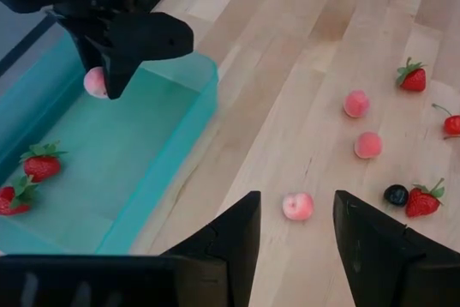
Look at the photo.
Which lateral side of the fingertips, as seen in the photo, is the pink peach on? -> right
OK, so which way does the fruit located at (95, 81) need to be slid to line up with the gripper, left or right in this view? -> right
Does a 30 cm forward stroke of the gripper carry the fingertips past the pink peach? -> yes
